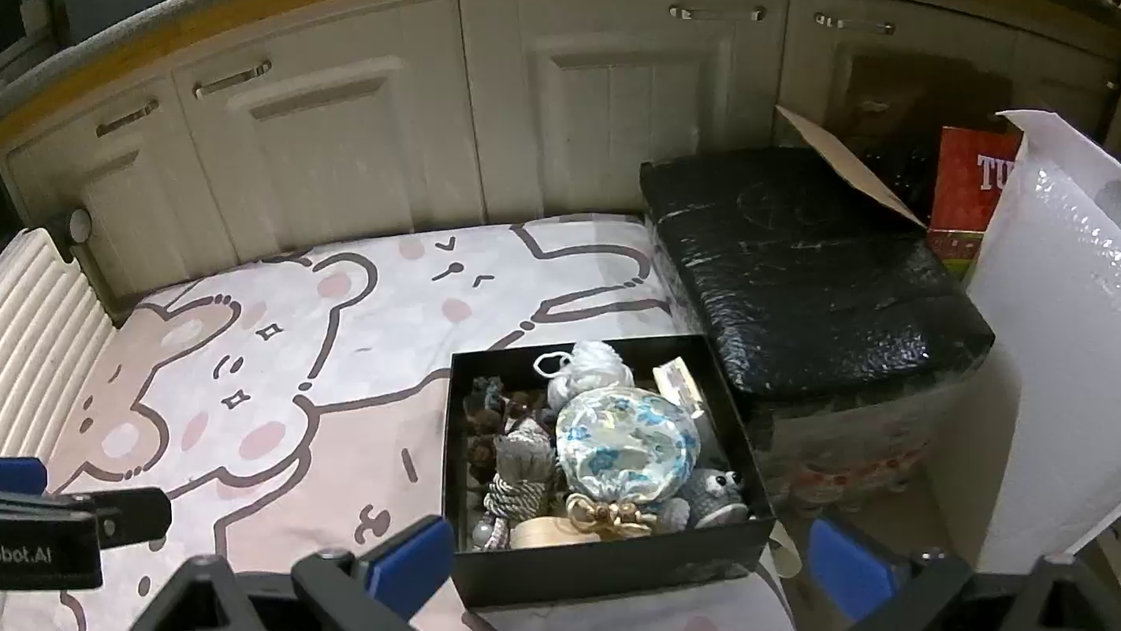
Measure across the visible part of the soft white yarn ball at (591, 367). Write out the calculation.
Actual size ≈ 5.8 cm
Edge pixels: (548, 383), (621, 358)
Size in the image = √((621 − 548)² + (383 − 358)²) = 77 px
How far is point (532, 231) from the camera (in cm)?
66.7
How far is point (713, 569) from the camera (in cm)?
35.8
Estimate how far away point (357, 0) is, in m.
0.44
